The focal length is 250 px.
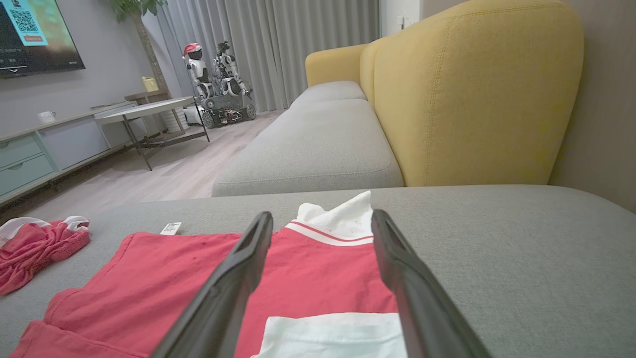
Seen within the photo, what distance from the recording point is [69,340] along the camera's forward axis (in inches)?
9.91

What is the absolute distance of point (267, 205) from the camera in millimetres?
473

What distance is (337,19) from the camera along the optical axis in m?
3.15

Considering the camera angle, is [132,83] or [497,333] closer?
[497,333]

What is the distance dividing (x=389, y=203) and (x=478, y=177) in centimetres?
28.5

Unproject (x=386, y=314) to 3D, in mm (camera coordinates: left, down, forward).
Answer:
(-65, 110, 232)

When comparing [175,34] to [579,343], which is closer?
[579,343]

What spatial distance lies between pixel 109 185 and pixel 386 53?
2.13m

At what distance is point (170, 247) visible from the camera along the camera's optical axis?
37.1 cm

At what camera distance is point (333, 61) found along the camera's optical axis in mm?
2616

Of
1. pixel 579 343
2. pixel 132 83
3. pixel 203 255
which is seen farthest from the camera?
pixel 132 83

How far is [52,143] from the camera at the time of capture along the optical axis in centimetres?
176.7

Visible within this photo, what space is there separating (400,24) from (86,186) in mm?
2886

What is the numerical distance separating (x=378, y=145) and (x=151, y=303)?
690 millimetres

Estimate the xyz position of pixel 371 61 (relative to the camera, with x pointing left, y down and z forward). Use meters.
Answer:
(-0.332, -0.859, 1.519)

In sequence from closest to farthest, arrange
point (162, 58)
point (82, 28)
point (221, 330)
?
point (221, 330) < point (82, 28) < point (162, 58)

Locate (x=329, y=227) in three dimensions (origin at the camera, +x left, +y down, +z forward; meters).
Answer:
(-0.016, 0.040, 0.347)

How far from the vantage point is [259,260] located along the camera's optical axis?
88 millimetres

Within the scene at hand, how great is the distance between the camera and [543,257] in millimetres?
275

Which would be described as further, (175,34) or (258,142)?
(175,34)

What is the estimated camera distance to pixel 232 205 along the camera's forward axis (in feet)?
1.61

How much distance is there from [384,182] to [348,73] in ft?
7.76

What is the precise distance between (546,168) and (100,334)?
2.738 ft
